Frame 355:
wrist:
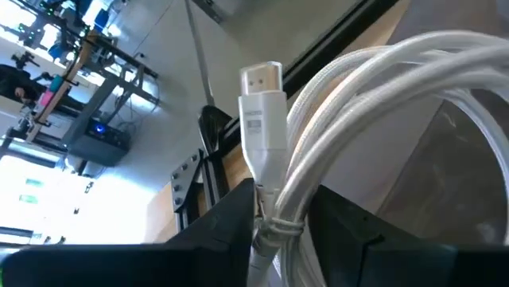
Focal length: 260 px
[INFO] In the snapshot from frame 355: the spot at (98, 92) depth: 9 feet.
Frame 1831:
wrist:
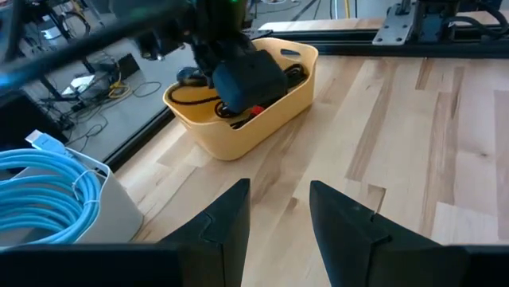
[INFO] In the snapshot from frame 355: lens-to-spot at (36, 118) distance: 9 feet.
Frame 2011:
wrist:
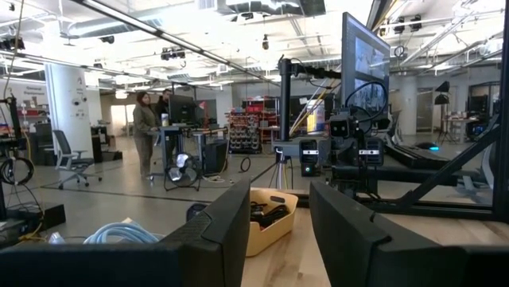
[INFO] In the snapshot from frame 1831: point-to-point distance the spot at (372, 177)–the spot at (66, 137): 9 feet.
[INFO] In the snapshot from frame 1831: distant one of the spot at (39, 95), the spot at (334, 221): The spot at (39, 95).
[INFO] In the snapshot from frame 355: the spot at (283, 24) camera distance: 6 feet.
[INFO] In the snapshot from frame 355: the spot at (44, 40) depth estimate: 9 feet.
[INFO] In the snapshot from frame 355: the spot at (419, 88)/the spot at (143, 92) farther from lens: The spot at (143, 92).
